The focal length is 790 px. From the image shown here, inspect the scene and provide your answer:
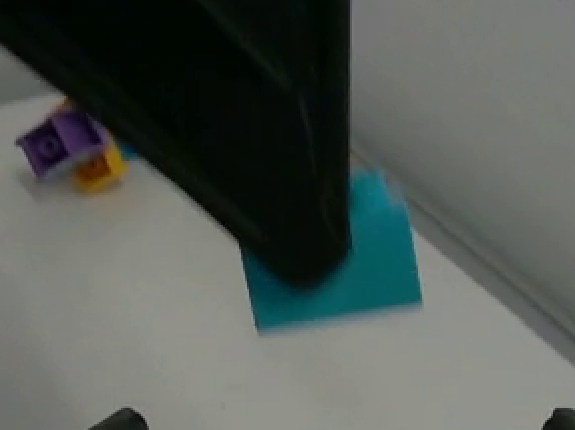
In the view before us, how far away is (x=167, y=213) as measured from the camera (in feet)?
2.023

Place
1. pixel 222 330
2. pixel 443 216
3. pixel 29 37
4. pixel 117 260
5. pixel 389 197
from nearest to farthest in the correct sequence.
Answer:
pixel 29 37 < pixel 389 197 < pixel 222 330 < pixel 117 260 < pixel 443 216

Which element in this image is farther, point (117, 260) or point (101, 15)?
point (117, 260)

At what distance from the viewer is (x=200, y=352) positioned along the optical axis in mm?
512

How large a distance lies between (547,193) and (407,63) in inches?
6.86

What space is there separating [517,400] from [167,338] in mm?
236

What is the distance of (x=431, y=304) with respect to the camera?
1.885ft

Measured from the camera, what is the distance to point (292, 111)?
0.130 m

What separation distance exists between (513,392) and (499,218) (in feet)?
0.613

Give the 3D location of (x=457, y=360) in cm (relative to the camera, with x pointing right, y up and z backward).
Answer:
(11.8, -10.1, -53.4)

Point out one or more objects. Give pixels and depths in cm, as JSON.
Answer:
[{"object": "orange lego", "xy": [101, 169], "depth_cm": 60.7}, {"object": "teal lego", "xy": [344, 274], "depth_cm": 14.3}]

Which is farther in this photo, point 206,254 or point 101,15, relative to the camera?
point 206,254

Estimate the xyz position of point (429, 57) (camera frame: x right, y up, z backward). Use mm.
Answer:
(120, 132, -678)

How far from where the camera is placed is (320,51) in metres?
0.127

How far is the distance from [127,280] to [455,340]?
9.16 inches

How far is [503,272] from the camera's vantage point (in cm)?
64.4

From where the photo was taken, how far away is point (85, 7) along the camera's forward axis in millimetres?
122

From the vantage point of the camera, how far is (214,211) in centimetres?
13.7
